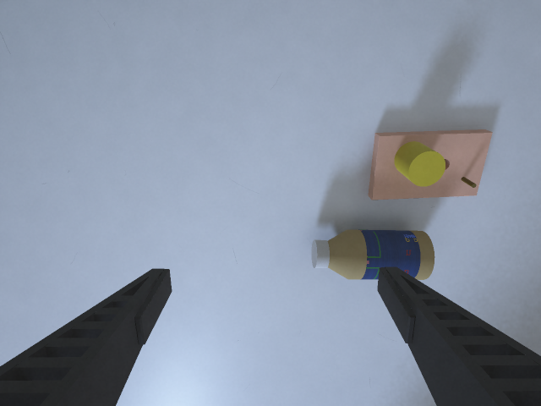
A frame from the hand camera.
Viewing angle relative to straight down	25°
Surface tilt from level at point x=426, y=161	0°
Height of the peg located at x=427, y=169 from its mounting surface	3.4 centimeters
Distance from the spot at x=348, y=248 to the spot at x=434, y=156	11.9 centimeters
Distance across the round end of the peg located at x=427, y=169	3.4 centimeters
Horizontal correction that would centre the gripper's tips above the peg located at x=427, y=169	15.5 centimeters
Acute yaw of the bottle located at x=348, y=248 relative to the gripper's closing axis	4°
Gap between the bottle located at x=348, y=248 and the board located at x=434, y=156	3.3 centimeters
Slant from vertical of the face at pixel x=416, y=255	57°
